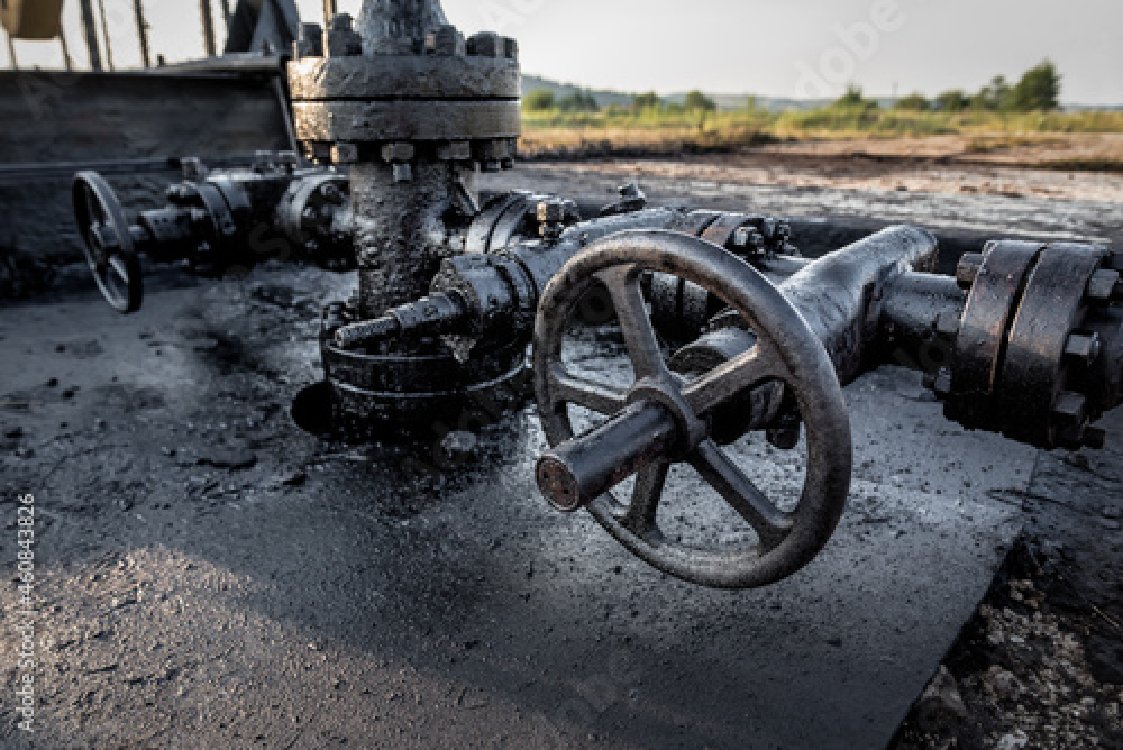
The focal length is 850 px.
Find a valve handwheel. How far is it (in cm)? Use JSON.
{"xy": [683, 412], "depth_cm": 81.6}
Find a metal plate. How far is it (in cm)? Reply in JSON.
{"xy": [405, 77], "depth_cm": 138.3}
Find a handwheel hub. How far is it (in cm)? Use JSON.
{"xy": [674, 409], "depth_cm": 81.9}
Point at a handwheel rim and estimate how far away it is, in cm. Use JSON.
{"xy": [800, 376], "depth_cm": 72.5}
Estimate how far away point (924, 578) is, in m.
1.116
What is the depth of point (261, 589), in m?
1.111
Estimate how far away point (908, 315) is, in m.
1.057
